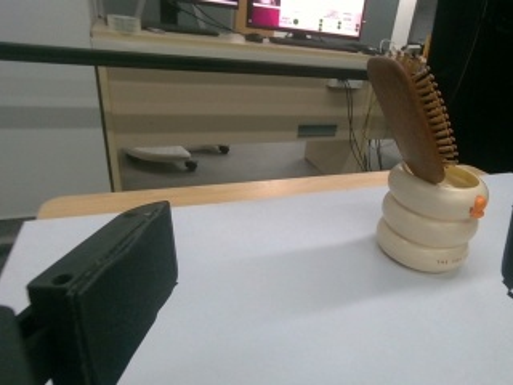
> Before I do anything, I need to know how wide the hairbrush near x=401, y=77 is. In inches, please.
around 2.0 inches
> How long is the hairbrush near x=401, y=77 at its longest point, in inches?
around 4.6 inches
